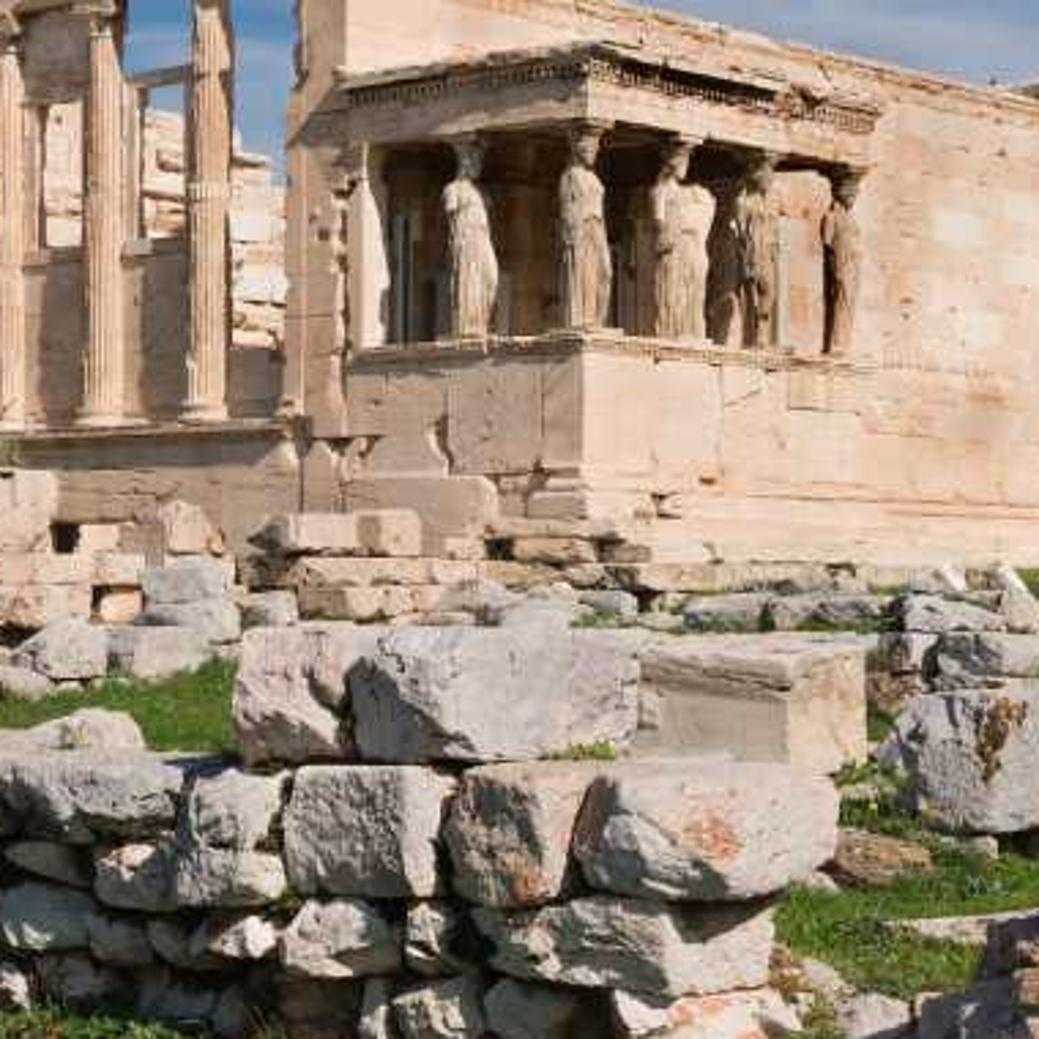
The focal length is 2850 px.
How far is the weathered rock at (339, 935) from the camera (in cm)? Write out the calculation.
Opposite edges: (280, 940), (400, 940)
Physical size ≈ 32.7 cm
Apparent size = 400 − 280 = 120 px
Distance from the camera = focal length × physical size / apparent size = 2850 × 32.7 / 120 = 776.6 cm
